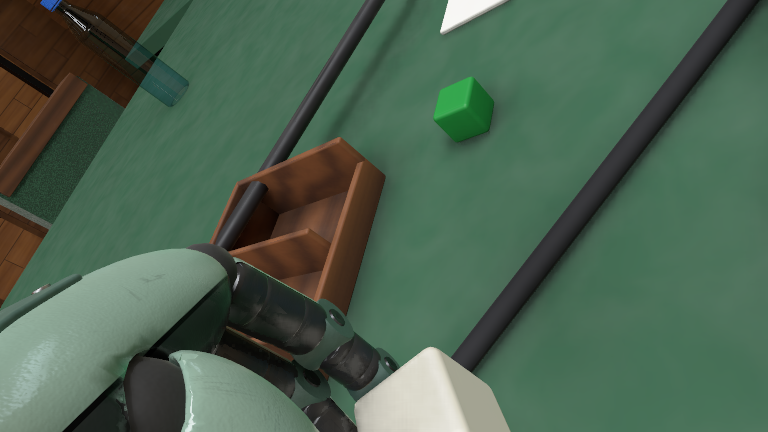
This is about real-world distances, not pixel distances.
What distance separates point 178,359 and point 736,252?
21.6cm

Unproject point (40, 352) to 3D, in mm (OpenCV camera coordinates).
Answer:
(-39, 16, 65)

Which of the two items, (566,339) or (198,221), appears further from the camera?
(198,221)

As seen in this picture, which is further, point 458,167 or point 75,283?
point 458,167

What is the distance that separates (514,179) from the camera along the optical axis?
0.32 m

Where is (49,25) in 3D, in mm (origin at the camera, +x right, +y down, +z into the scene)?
(-1799, -1024, 3040)

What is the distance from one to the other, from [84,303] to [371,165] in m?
0.33

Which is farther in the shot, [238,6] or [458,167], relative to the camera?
[238,6]

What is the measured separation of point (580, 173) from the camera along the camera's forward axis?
292 mm

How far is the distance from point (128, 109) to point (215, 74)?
51.2 cm

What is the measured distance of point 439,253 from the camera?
33.3 cm

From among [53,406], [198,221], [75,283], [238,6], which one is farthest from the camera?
[238,6]

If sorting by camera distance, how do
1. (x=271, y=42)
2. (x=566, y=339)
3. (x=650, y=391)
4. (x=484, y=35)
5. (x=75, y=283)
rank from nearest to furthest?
(x=75, y=283) → (x=650, y=391) → (x=566, y=339) → (x=484, y=35) → (x=271, y=42)

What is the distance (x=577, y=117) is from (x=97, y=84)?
3.39 m

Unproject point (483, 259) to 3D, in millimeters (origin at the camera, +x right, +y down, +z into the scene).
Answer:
(54, 24, 306)

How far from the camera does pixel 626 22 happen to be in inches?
13.01

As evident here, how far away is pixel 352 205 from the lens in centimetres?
38.3

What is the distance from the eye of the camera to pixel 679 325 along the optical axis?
0.22 meters

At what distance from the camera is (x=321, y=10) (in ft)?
2.42

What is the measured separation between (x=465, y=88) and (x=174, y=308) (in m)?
0.30

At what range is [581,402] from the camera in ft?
0.75

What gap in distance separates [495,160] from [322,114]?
0.26 m

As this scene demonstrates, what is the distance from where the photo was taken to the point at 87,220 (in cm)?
100.2
